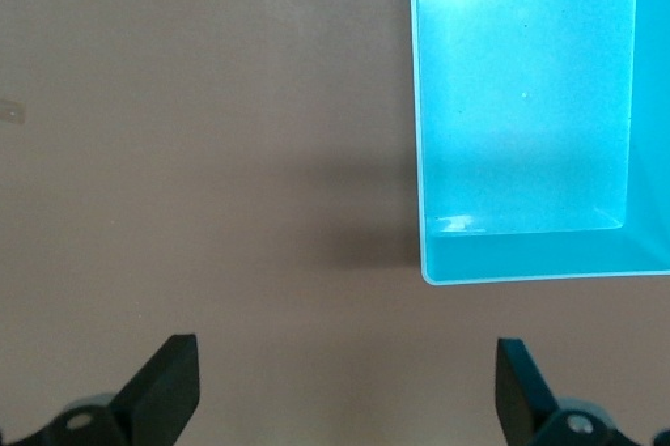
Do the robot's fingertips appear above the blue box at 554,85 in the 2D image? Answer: No.
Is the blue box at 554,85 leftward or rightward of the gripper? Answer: Right.
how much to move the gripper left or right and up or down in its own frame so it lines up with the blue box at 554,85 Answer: Right: 7.4 inches and up: 4.0 inches.
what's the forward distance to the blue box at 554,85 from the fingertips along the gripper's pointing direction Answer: 14.7 inches.
